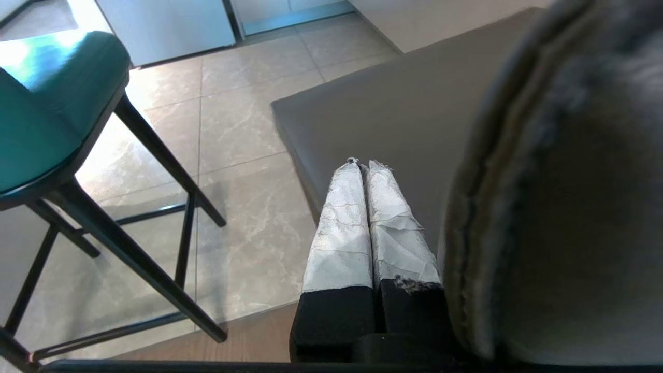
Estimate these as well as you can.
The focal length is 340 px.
Is the camera more than 200 centimetres away from the surface at x=455, y=26? Return a boolean.
false
Distance of the surface at x=231, y=113 relative to the surface at x=455, y=26 in centimetres? A rough figure will do. Spell it out.
one hundred four centimetres
Find the distance between the surface at x=84, y=274 and the camera. Use centimetres. A rough figure will do. Spell it out.
one hundred four centimetres
How far is the surface at x=386, y=95 from me, looking through this camera in centimetres? A rough figure will do. Spell it out.
forty-three centimetres
Distance of the surface at x=273, y=304 from the lens in centimetres? A rough figure will do. Spell it out.
ninety centimetres
What's the camera depth reading for the surface at x=231, y=113 in centimetres? A rough figure will do. Spell it out.
one hundred sixty-one centimetres
